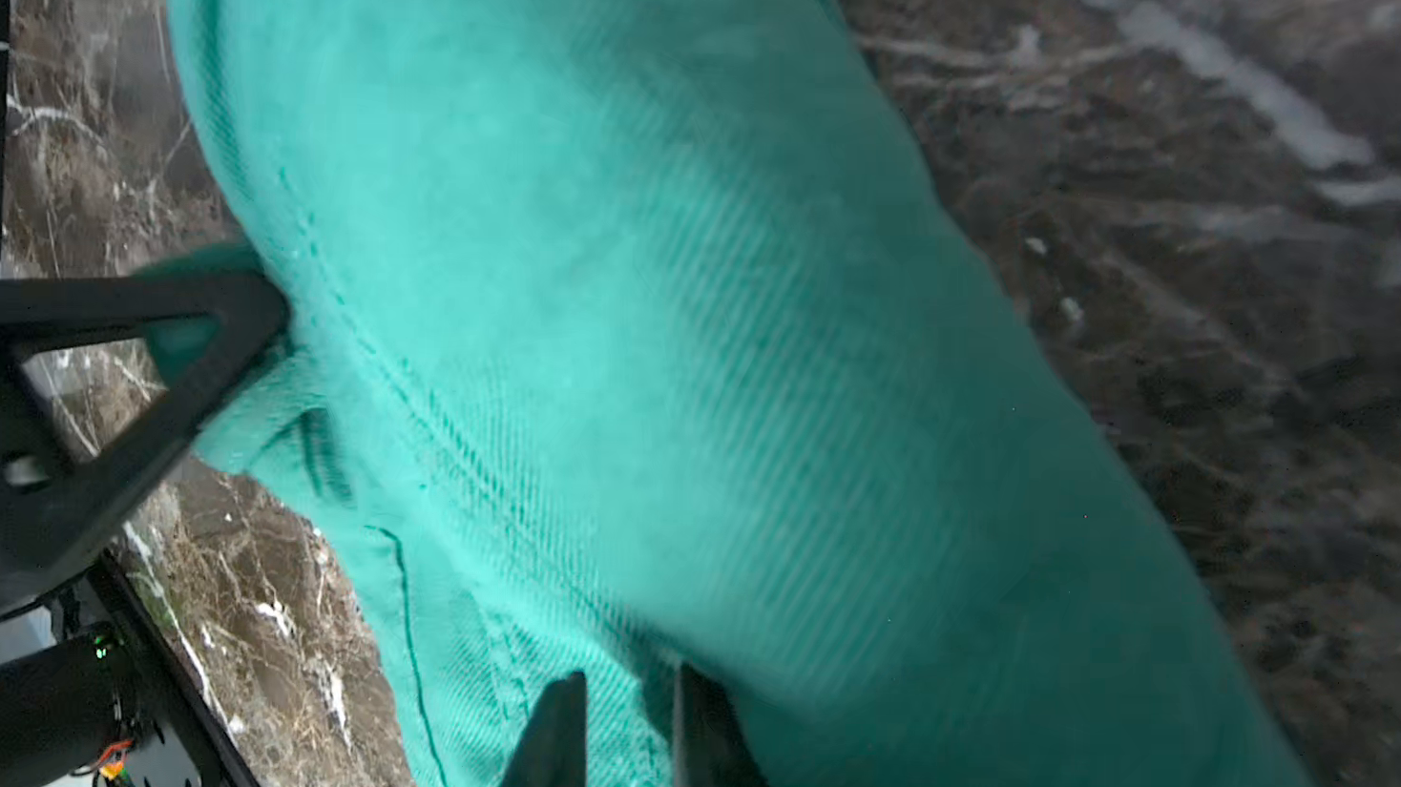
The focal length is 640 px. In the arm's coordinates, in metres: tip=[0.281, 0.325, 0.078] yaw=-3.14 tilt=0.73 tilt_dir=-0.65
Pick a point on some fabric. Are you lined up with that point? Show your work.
Fabric: at (546, 102)
Where the gripper would land if lowered vertically: (631, 694)
Error right in the picture ≈ 0.000 m
Error up in the picture ≈ 0.077 m
Picture right, in the arm's axes = (cos(yaw), sin(yaw)) = (cos(-3.14), sin(-3.14)) = (-1.000, -0.002)
Picture up, in the arm's axes = (-sin(yaw), cos(yaw)) = (0.002, -1.000)
Move = error right × picture right + error up × picture up = 0.000 × (-1.000, -0.002) + 0.077 × (0.002, -1.000) = (0.000, -0.077) m
Goal = tip + move = (0.281, 0.325) + (0.000, -0.077) = (0.281, 0.248) m
Length of the move = √(0.000² + (-0.077)²) = 0.077 m
Lined up (within 0.02 m)? 0.077 ≥ 0.02, so no
